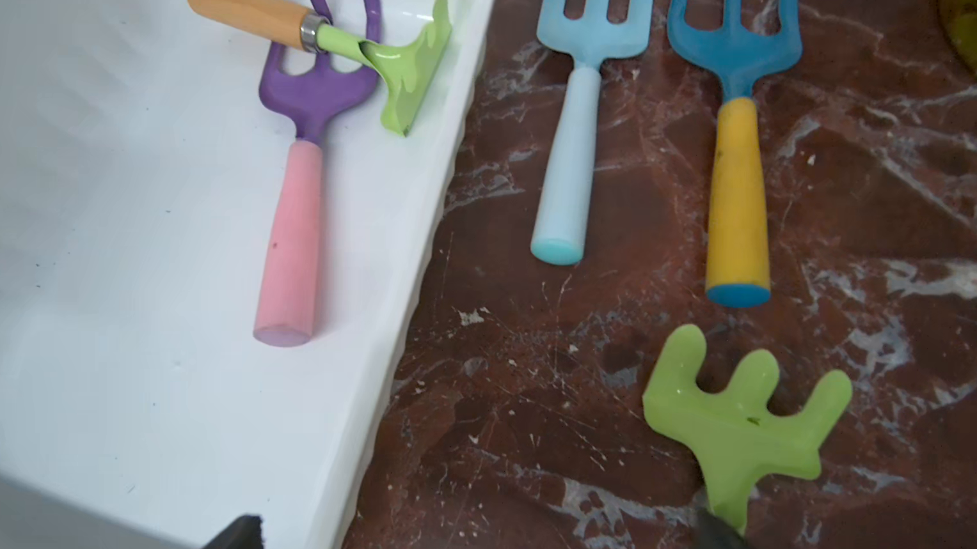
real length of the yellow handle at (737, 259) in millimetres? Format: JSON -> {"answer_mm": 103}
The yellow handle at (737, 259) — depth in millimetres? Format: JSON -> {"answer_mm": 193}
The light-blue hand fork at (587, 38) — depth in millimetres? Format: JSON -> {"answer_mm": 252}
